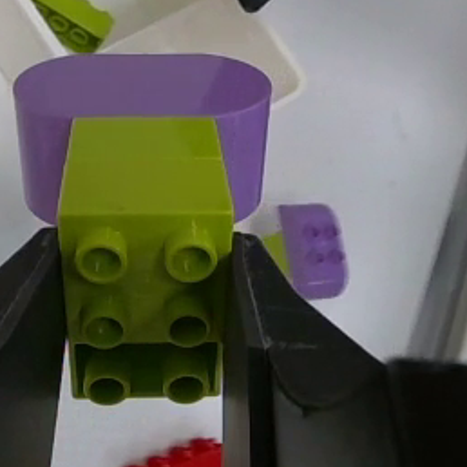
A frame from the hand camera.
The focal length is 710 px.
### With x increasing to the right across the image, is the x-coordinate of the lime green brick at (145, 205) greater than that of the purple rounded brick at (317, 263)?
no

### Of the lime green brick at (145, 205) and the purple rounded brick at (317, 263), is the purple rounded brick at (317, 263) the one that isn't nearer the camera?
yes

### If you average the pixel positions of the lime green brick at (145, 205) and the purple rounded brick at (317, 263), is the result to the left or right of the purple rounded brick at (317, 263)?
left

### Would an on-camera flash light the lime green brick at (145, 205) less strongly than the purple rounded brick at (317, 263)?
no

